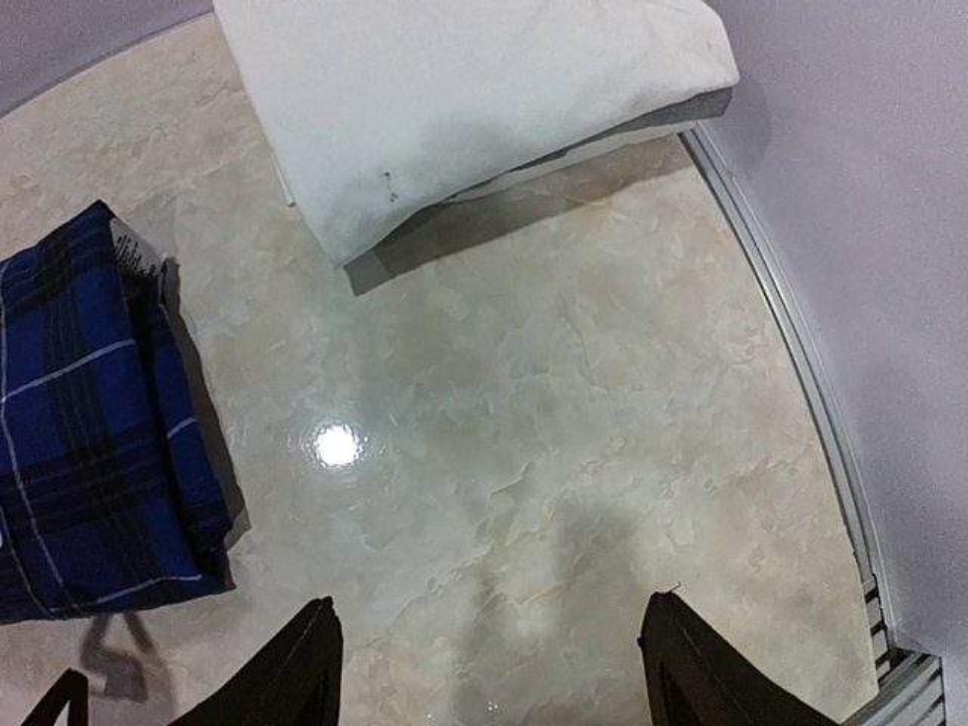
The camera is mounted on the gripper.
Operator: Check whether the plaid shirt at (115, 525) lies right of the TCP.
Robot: no
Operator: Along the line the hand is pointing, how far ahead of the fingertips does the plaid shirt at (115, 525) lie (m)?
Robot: I'd say 0.094m.
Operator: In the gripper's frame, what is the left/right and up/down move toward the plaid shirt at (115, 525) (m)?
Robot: Shift 0.192m left and 0.078m down.
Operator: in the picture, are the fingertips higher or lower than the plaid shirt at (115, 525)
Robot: In the picture, the fingertips appear lower than the plaid shirt at (115, 525).
